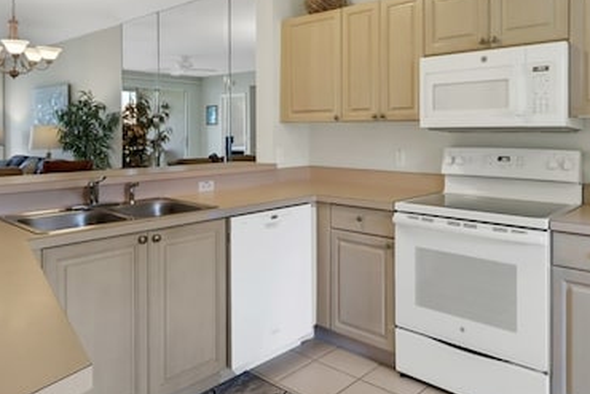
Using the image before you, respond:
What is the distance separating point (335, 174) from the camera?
11.3 ft

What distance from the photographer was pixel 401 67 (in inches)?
105

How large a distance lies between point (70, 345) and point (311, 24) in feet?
8.79

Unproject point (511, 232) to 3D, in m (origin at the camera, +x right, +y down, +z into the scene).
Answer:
(0.94, 0.15, 1.98)

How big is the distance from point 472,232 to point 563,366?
25.8 inches

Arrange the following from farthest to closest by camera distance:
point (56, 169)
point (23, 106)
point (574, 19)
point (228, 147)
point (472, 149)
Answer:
point (23, 106) > point (228, 147) > point (56, 169) > point (472, 149) > point (574, 19)

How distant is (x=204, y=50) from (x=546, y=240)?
5.22 m

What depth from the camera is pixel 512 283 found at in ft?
6.64

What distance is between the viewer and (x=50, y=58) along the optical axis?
5.09 meters

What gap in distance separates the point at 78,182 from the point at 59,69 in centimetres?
555

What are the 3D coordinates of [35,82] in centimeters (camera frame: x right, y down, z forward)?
(-404, -183, 750)

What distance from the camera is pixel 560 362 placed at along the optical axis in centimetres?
196

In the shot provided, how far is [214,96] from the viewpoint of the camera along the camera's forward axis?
219 inches

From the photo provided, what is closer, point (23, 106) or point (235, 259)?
point (235, 259)

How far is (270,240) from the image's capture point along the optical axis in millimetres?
2547

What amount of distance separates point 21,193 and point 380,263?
179cm

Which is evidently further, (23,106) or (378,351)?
(23,106)

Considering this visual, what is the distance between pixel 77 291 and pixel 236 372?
3.15ft

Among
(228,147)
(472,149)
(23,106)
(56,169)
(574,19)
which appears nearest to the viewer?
(574,19)

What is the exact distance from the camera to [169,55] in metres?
6.10

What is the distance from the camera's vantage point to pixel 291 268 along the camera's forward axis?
8.79 ft

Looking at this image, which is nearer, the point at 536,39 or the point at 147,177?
the point at 536,39

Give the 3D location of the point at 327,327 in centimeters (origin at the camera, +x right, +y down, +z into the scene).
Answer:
(20, 77, 285)
